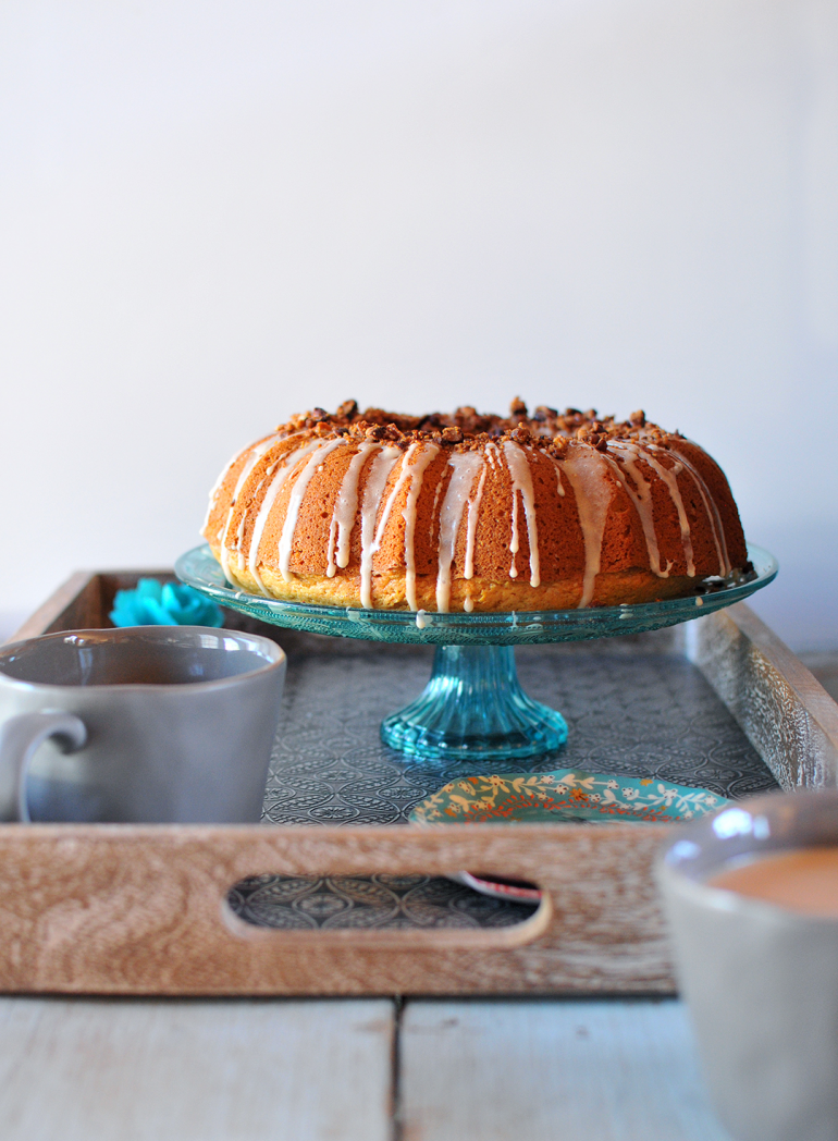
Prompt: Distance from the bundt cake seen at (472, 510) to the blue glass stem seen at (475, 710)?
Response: It comes to 4.8 inches.

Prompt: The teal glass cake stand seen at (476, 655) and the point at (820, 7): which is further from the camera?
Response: The point at (820, 7) lies farther out.

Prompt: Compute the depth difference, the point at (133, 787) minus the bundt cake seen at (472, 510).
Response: Just about -5.1 inches.

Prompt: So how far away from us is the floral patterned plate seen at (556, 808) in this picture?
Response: The camera is 27.1 inches from the floral patterned plate seen at (556, 808).

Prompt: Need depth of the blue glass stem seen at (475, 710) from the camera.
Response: About 31.5 inches from the camera.

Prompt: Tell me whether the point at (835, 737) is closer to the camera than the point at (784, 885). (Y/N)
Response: N

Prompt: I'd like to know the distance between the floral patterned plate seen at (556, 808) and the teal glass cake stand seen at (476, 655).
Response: It's about 5.4 inches.

